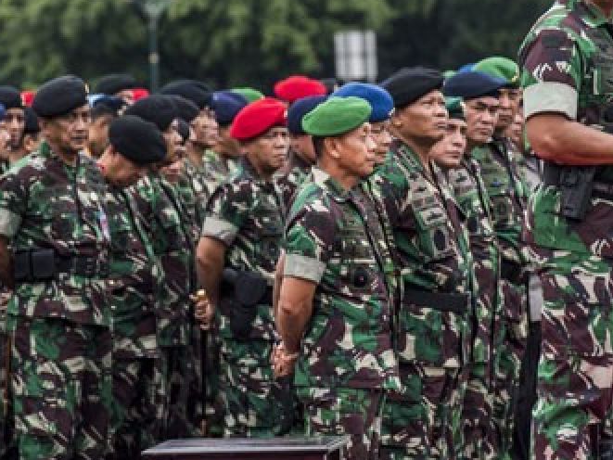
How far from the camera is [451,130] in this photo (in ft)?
50.3

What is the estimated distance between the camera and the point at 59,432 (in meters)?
16.0

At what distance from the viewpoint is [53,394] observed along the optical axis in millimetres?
15993

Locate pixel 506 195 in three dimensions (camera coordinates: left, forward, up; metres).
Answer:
(-0.93, 17.22, 0.16)

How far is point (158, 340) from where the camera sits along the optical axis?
56.4 ft

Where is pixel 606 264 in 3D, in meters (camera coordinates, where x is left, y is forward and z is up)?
(-0.89, 11.04, -0.10)

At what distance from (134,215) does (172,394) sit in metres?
1.19

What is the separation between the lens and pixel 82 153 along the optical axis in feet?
54.1

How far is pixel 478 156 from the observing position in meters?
17.2

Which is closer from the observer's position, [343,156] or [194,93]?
[343,156]

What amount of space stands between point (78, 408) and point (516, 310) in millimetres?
2088

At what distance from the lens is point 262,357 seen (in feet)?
54.3

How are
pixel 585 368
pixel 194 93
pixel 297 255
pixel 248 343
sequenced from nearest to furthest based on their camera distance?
pixel 585 368, pixel 297 255, pixel 248 343, pixel 194 93

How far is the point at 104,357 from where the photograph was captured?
16466mm

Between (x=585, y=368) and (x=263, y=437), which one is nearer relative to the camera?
(x=585, y=368)

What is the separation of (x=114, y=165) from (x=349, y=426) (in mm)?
3434

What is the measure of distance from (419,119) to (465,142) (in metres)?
1.09

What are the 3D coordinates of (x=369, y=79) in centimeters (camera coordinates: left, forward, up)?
(-108, 6366, 257)

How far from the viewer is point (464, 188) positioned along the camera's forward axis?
1618cm

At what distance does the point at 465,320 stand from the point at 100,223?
2266mm

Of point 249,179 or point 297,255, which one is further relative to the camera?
point 249,179

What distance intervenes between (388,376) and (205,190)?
5.22 metres

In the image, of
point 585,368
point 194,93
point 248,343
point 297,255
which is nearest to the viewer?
point 585,368
